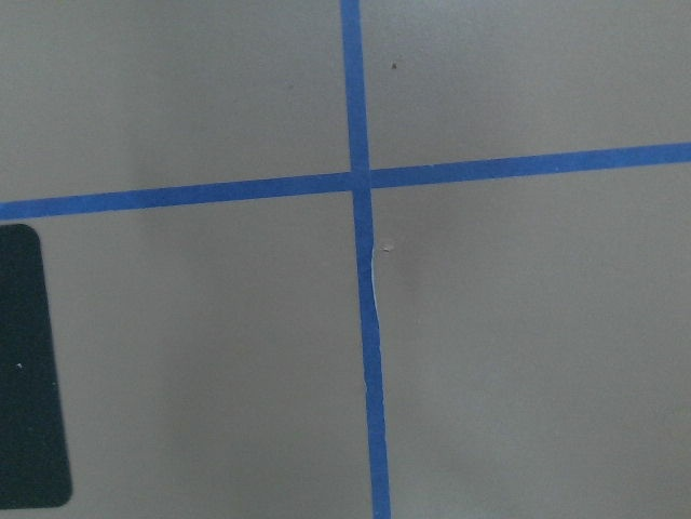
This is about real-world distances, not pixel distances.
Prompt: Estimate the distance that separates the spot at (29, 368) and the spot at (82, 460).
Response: about 6.2 centimetres

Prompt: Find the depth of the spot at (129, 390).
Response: about 28.5 centimetres

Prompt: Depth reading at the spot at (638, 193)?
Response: about 26.2 centimetres

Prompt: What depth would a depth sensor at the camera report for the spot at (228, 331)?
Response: about 27.9 centimetres

